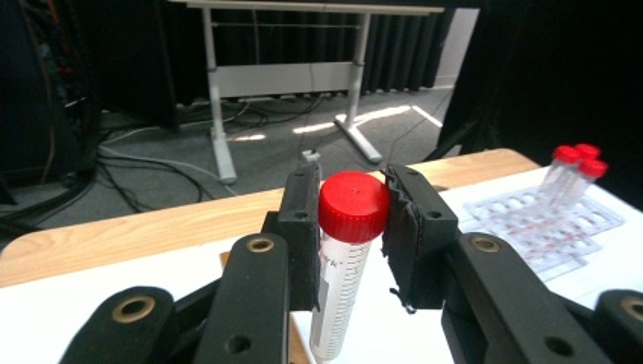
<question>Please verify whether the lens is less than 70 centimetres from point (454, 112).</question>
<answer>nope</answer>
